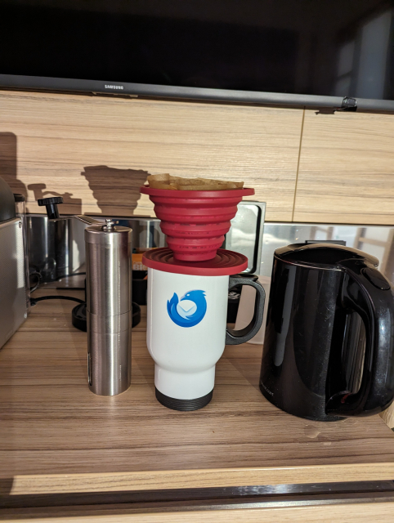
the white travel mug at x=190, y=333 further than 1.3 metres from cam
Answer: nope
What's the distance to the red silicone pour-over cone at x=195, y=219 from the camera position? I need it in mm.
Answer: Estimated at 519 millimetres.
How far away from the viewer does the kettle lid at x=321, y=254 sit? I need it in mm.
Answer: Roughly 561 millimetres.
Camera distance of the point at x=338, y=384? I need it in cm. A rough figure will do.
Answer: That's 55 centimetres.
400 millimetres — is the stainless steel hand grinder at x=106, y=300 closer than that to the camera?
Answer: nope
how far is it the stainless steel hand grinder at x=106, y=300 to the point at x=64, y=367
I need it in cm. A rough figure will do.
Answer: Best guess: 15 centimetres.
